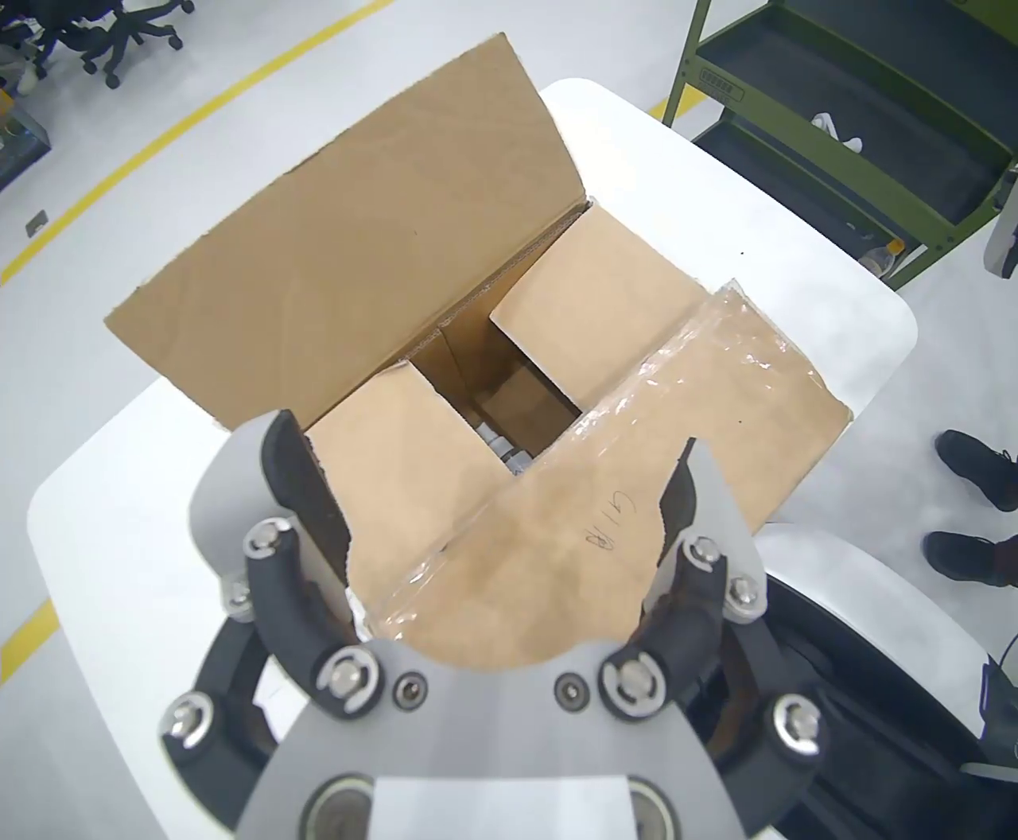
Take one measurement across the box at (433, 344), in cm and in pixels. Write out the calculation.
Real size ≈ 25.2 cm
Edges: (295, 168), (551, 496)
Size in the image = √((551 − 295)² + (496 − 168)²) = 416 px
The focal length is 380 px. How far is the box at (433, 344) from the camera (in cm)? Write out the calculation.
Depth = focal length × real size / size in the image = 380 × 25.2 / 416 = 23.0 cm
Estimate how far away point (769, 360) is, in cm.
23.3
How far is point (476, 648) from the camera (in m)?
0.208
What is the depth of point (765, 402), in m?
0.229
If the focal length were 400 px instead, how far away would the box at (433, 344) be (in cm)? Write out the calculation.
Depth = focal length × real size / size in the image = 400 × 25.2 / 416 = 24.2 cm
